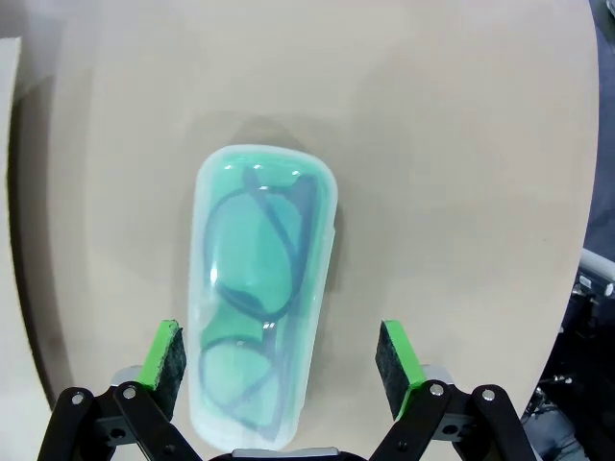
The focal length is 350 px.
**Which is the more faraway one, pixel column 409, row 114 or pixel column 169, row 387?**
pixel column 409, row 114

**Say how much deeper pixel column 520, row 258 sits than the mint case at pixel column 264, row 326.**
0.030 m

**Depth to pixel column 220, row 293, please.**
0.145 m

